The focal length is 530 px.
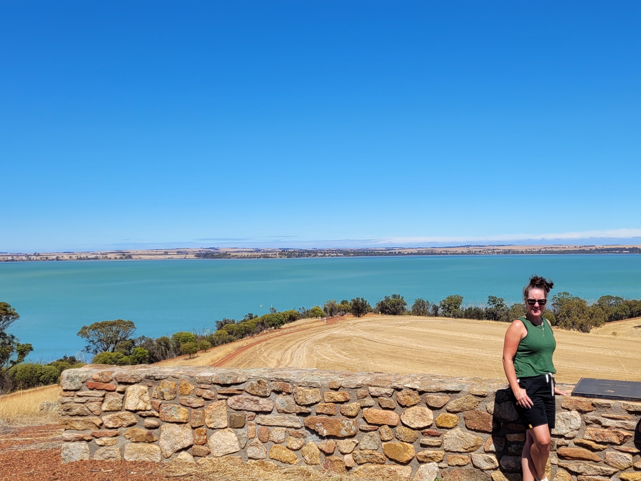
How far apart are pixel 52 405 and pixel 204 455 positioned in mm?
5505

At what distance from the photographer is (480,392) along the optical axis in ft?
15.1

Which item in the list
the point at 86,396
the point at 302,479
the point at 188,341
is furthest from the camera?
the point at 188,341

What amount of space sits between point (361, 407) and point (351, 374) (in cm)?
42

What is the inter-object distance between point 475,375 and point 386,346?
4049 millimetres

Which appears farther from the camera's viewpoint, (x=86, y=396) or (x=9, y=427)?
(x=9, y=427)

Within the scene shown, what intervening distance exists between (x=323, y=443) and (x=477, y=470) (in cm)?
154

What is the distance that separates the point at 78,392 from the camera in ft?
20.1

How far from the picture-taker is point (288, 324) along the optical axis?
2434 centimetres

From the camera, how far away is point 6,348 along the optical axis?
58.1 feet

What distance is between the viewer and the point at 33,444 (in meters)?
7.20

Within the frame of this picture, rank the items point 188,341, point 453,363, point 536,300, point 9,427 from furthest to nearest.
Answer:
point 188,341 → point 453,363 → point 9,427 → point 536,300

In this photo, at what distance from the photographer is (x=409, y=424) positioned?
16.1 feet

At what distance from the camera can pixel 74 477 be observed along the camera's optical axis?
5.64 meters

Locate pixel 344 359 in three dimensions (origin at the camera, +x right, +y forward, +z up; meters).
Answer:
(0.72, 14.96, -3.41)

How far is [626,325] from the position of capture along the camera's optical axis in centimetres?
2085

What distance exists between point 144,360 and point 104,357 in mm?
1628

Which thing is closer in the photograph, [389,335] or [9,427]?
[9,427]

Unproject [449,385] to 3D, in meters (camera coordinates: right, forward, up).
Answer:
(1.20, 4.76, -1.36)

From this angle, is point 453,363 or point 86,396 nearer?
point 86,396

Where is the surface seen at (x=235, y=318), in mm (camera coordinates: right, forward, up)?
(-7152, 46150, -6771)

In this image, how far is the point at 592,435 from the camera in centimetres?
416

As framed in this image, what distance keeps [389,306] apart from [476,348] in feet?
40.1
